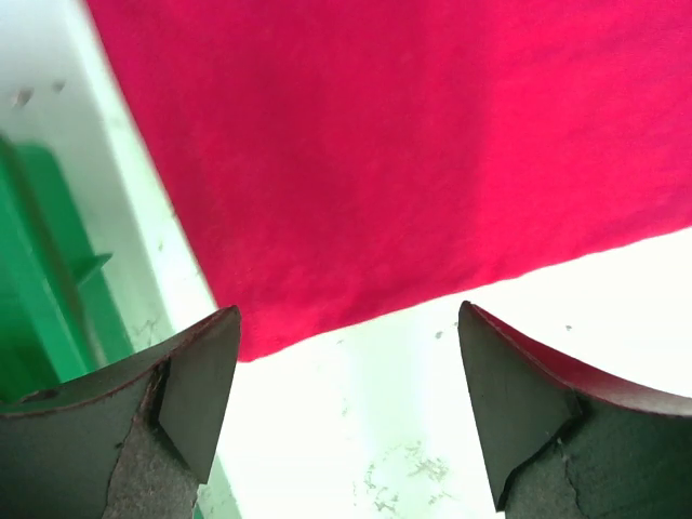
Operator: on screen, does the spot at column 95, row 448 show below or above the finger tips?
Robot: The spot at column 95, row 448 appears below the finger tips in the photo.
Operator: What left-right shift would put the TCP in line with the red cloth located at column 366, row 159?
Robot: Probably 8 mm to the right.
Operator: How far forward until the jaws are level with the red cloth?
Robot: Approx. 77 mm.
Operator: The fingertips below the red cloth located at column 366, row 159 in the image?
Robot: Yes.
